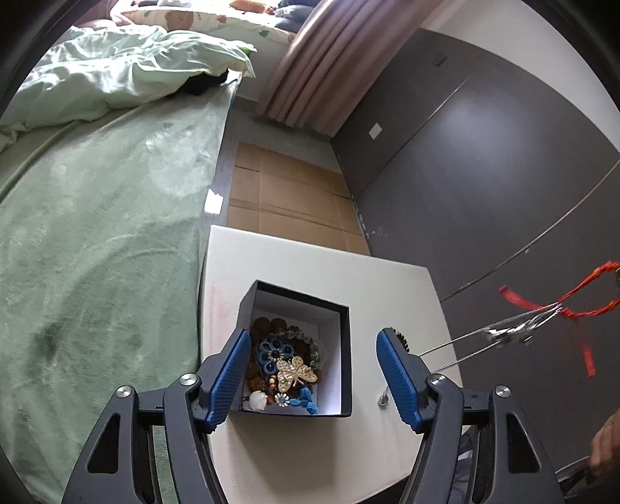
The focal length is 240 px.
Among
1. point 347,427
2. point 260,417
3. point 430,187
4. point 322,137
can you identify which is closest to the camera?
point 260,417

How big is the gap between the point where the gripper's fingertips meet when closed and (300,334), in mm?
103

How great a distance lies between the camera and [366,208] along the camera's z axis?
1.206 metres

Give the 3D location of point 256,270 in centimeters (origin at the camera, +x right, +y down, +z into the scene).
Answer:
(-6.6, 0.0, 28.1)

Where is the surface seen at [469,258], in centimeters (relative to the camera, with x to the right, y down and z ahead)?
(54.2, -4.1, 69.1)

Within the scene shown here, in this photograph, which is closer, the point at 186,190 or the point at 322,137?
the point at 186,190

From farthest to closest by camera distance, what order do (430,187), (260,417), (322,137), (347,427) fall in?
1. (322,137)
2. (430,187)
3. (347,427)
4. (260,417)

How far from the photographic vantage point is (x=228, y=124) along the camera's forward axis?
45.21 inches

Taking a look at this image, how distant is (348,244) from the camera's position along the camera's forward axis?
1.100m

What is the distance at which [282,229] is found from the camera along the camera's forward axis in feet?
3.127

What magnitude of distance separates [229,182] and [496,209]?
1.041m

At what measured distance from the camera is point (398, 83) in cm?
100.1

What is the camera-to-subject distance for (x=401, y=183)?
1.004m

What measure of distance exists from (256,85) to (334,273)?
1.505m

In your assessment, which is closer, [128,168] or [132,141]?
[128,168]

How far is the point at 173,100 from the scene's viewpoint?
368mm

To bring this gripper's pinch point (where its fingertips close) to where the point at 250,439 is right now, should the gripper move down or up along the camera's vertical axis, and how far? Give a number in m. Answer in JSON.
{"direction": "down", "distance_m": 0.125}

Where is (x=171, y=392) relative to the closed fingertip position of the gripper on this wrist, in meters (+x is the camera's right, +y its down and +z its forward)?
(-0.048, 0.008, -0.066)

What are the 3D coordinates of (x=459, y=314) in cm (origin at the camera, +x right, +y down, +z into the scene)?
(51.0, 15.3, 70.2)

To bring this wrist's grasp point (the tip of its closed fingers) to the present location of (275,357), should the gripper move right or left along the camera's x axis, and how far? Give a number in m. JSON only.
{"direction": "left", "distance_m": 0.034}

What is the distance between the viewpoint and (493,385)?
529 mm

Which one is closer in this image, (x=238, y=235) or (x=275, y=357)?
(x=275, y=357)

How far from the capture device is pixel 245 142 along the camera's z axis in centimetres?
113.4

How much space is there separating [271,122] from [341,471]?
1731mm

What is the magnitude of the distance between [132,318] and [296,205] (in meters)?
0.959

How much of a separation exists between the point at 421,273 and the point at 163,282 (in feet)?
1.499

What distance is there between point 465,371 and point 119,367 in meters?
0.884
